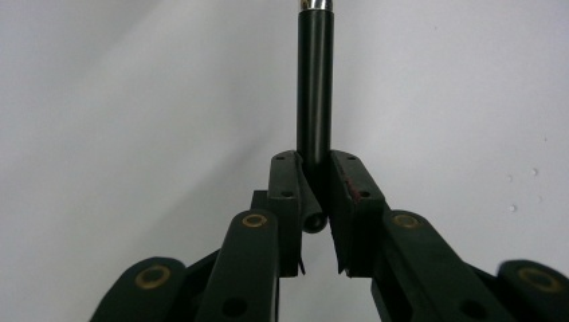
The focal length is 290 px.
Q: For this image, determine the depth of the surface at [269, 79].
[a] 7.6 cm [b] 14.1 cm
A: [b] 14.1 cm
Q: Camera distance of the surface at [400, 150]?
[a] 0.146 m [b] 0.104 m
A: [a] 0.146 m
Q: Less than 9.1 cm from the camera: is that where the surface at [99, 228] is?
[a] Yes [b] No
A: [b] No
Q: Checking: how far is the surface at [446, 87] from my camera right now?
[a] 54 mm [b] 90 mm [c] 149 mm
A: [c] 149 mm
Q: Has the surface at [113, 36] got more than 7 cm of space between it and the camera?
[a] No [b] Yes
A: [b] Yes
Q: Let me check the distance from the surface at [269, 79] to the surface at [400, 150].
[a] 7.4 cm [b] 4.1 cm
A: [a] 7.4 cm
